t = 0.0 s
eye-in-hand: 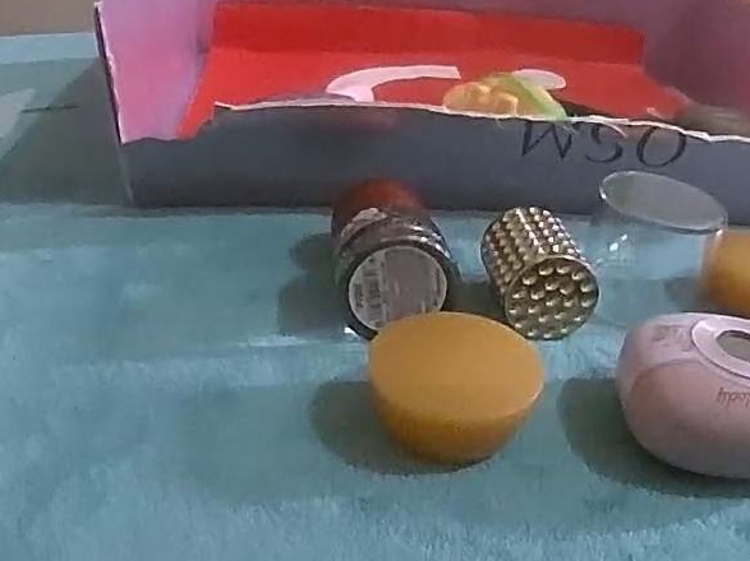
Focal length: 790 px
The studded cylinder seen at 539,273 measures 1.0 in across.
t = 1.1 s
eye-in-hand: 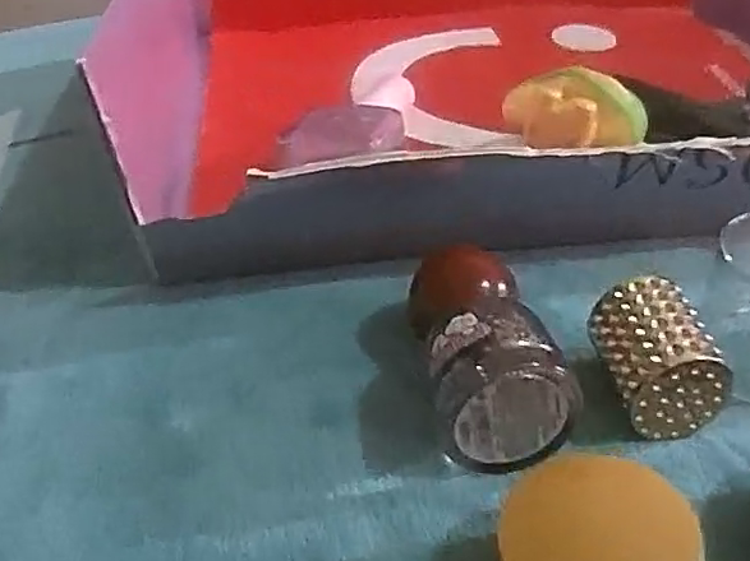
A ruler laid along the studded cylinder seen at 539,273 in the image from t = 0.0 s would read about 1.5 in.
